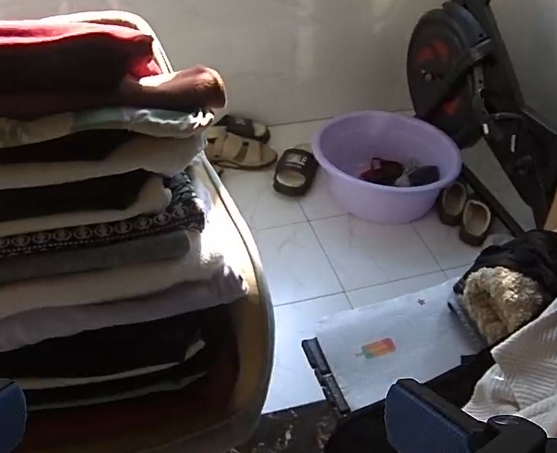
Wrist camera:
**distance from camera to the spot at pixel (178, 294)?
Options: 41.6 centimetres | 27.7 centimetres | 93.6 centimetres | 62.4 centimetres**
62.4 centimetres

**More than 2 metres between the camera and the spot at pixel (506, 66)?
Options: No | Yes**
No

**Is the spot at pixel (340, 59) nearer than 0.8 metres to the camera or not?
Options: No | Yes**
No

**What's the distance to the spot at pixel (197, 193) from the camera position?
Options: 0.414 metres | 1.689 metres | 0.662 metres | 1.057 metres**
0.662 metres

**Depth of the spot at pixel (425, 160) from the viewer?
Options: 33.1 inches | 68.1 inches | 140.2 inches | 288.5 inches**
68.1 inches

